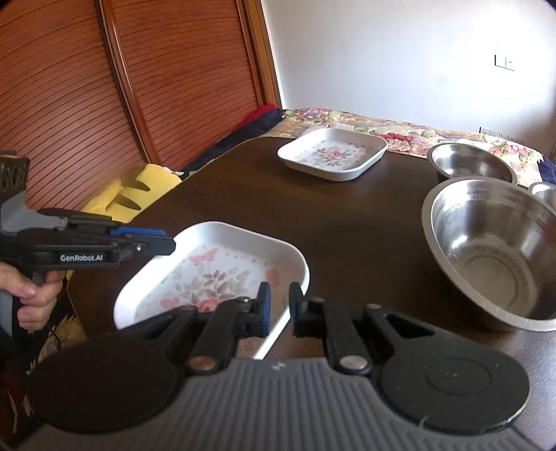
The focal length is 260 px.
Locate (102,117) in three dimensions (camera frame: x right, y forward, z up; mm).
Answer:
(-593, 653, 374)

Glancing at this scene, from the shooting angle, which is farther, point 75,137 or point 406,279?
point 75,137

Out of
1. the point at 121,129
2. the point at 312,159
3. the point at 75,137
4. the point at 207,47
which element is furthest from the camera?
the point at 207,47

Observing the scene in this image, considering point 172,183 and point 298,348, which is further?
point 172,183

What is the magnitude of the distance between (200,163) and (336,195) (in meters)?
0.73

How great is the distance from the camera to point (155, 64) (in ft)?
2.36

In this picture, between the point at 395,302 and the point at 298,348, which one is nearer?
the point at 298,348

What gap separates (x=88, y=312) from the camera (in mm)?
225

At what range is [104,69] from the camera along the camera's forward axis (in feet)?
1.93

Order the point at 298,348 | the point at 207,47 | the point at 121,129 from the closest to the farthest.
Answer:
the point at 298,348 < the point at 121,129 < the point at 207,47

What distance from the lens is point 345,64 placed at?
1709 mm

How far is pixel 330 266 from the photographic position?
0.23 metres

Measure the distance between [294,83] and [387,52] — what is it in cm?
89.8

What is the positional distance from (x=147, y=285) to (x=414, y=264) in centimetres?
23.3

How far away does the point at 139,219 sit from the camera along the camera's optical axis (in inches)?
14.15

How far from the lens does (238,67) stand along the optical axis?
105.9cm

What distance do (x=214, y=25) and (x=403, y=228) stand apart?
1.16 meters

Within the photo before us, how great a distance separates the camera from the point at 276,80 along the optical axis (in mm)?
2088

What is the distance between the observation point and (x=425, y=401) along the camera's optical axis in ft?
0.13

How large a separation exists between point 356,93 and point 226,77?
1264 millimetres

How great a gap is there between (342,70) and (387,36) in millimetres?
495

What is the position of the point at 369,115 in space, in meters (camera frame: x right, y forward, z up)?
(0.741, 1.898, 0.936)

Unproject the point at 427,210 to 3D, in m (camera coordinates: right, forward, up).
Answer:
(0.116, 0.178, 0.014)
